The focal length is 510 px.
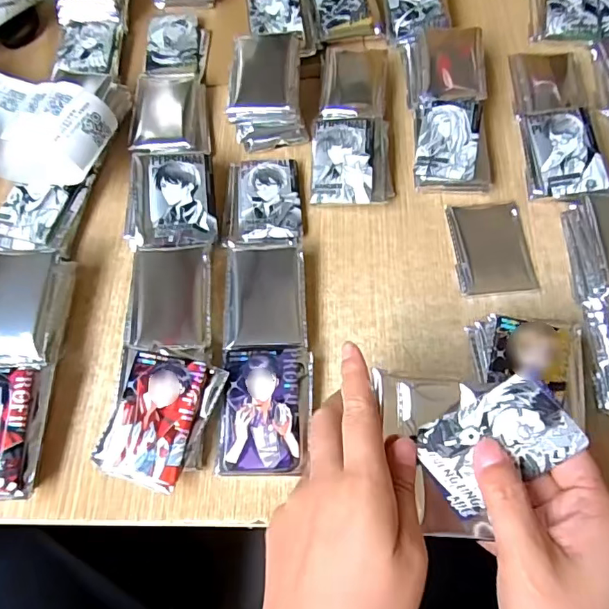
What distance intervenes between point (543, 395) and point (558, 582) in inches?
3.67

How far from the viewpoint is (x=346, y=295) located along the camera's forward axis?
422 millimetres

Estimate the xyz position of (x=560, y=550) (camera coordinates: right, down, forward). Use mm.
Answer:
(127, 123, 254)

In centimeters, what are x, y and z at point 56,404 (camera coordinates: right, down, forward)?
(-18.0, 7.3, 37.0)

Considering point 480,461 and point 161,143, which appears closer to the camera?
point 480,461

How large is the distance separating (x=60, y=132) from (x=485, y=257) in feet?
1.184

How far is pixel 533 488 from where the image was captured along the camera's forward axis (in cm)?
28.9

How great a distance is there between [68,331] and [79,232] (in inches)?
3.61

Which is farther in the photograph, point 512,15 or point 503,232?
point 512,15

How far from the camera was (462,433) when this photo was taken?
29.4cm

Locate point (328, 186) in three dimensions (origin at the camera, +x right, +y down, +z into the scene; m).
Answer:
(0.021, -0.103, 0.443)

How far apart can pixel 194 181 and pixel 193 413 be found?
199 millimetres

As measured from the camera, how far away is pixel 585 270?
414 mm

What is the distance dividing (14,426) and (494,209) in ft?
1.357

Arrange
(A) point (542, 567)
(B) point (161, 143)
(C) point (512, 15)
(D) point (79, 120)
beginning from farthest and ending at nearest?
1. (C) point (512, 15)
2. (B) point (161, 143)
3. (D) point (79, 120)
4. (A) point (542, 567)

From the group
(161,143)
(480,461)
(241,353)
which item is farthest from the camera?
(161,143)

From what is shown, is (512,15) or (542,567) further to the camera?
(512,15)

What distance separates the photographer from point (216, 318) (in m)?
0.402

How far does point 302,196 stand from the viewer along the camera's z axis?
45.9cm

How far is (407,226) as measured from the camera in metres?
0.452

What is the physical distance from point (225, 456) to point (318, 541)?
0.112 m

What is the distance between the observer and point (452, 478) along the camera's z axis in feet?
0.963

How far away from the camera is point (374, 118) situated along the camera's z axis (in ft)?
1.527
